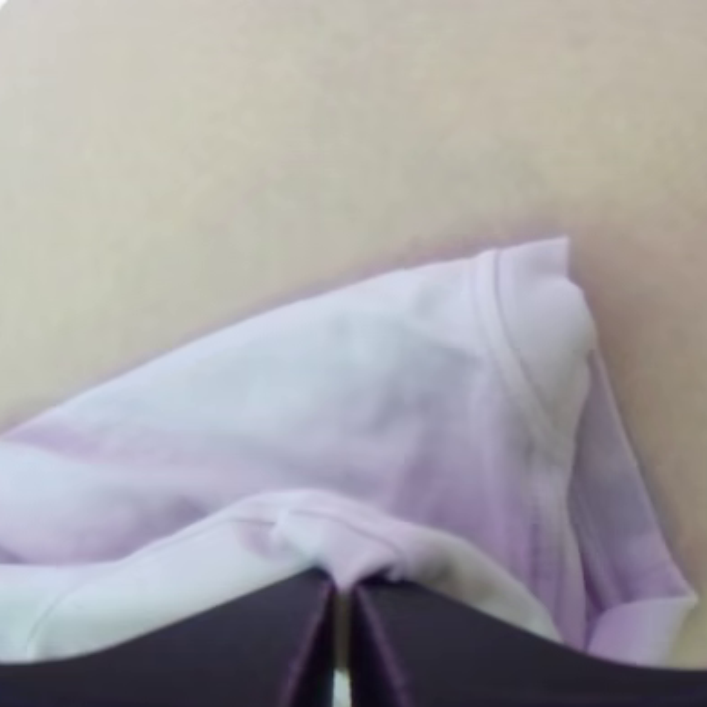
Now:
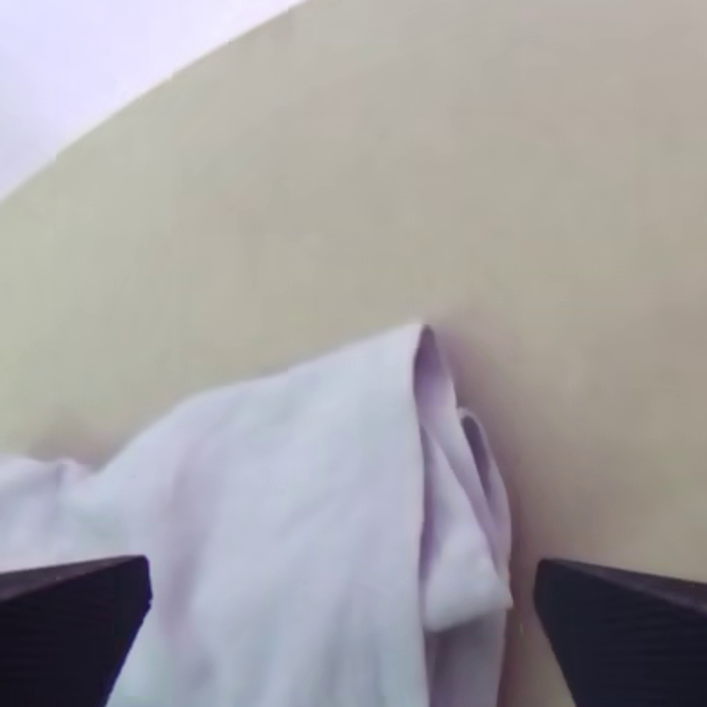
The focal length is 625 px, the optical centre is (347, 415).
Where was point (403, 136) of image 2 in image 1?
[11, 142]
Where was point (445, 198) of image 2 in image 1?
[34, 177]
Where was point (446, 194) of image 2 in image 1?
[34, 174]
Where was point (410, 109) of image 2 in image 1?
[13, 120]
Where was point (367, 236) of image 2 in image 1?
[2, 221]
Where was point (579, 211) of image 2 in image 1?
[97, 153]
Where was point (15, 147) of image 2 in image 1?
out of view
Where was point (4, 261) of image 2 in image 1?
out of view
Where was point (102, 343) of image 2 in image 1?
out of view
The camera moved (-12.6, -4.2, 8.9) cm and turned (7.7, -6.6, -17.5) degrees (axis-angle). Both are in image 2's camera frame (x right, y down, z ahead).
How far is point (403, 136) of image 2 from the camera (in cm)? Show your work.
Same point in image 1: (11, 142)
Lens distortion: too large to triangulate
Depth by eye ≈ 23.3 cm
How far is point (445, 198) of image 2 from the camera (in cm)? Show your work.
Same point in image 1: (34, 177)
Lens distortion: too large to triangulate
Depth by eye ≈ 21.8 cm
